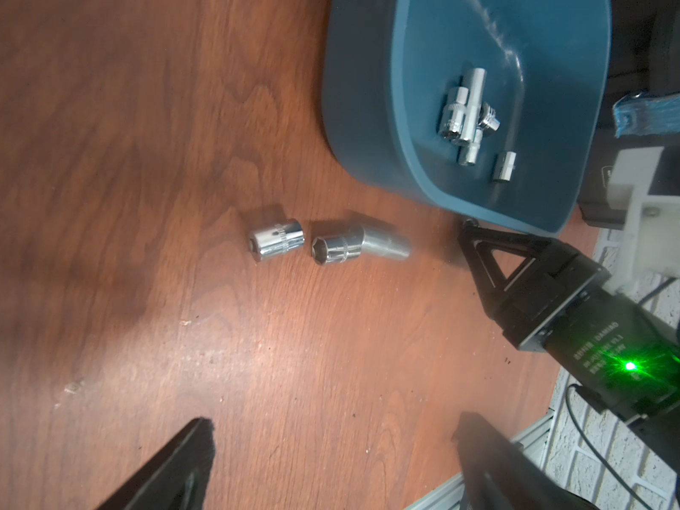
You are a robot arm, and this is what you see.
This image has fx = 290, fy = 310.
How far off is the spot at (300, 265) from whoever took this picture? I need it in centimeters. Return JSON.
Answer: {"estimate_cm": 17.0}
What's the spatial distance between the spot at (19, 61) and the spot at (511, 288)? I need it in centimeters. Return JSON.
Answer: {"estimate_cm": 27.4}
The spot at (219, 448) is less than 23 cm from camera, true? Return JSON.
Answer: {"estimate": true}
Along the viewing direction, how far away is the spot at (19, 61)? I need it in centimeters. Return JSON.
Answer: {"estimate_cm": 9.2}
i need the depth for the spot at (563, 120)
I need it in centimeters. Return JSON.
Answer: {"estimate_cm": 25.7}
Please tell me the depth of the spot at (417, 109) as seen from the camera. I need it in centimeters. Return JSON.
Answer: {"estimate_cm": 20.2}
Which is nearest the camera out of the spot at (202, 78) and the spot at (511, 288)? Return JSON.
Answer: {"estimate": "spot at (202, 78)"}
